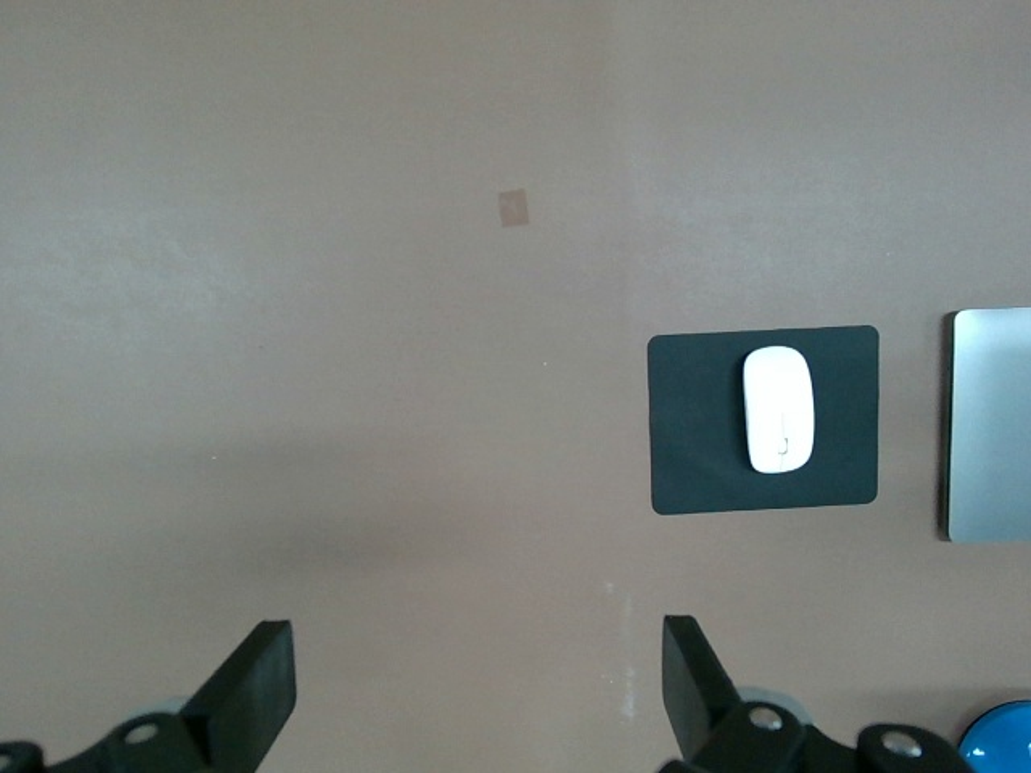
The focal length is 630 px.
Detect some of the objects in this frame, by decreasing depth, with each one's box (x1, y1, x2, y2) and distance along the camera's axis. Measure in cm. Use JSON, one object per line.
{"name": "dark mouse pad", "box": [648, 325, 880, 515], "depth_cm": 56.0}
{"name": "silver laptop", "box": [946, 308, 1031, 543], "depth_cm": 55.8}
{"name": "white computer mouse", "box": [743, 346, 815, 473], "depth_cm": 53.6}

